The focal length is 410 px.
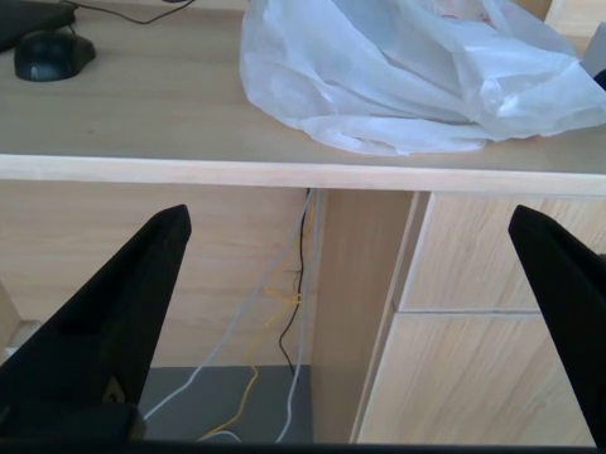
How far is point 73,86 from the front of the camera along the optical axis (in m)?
0.37

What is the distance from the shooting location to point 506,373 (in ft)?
1.47

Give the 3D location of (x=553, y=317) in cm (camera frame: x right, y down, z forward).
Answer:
(6.5, 2.3, 10.2)

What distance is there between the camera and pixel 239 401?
3.472 ft

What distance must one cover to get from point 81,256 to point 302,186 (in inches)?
31.11

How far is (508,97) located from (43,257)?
974mm

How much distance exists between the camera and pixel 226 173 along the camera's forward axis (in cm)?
28.4

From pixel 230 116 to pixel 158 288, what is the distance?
253 mm

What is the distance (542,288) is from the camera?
10.8 centimetres

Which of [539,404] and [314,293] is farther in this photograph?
[314,293]

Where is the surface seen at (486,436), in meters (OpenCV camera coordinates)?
(0.252, 0.290, 0.545)

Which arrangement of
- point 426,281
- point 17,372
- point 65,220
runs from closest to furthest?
point 17,372 < point 426,281 < point 65,220

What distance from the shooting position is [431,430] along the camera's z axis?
52.3 centimetres

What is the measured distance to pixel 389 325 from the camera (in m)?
0.39

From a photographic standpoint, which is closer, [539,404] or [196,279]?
[539,404]

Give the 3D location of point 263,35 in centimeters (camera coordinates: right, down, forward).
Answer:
(-3.1, -14.5, 31.6)

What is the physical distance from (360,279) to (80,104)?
0.34 meters

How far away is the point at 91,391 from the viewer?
2.83 inches

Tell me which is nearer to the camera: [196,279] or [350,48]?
[350,48]

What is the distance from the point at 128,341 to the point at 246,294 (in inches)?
35.73

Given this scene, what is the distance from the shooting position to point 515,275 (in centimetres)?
35.5

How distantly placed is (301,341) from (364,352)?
24.16 inches

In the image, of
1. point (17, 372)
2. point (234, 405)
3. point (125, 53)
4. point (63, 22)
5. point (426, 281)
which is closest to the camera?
point (17, 372)
